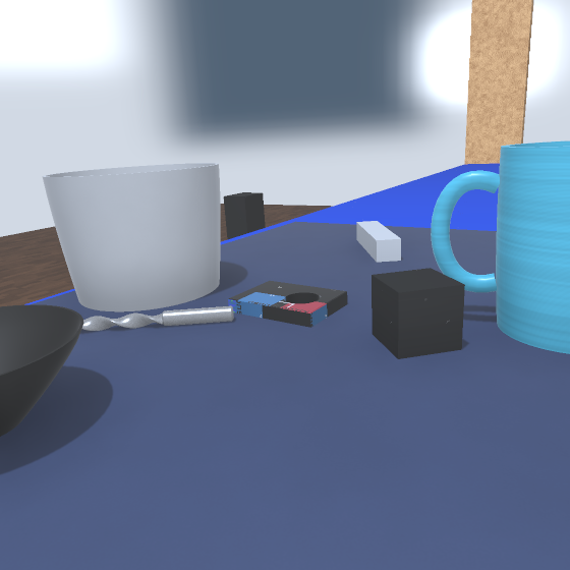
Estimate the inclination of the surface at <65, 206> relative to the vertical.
4 deg
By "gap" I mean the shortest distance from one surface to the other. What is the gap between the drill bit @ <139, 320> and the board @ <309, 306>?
0.008m
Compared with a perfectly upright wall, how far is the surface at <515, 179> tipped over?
1 deg
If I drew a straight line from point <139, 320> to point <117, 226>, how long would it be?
0.062m
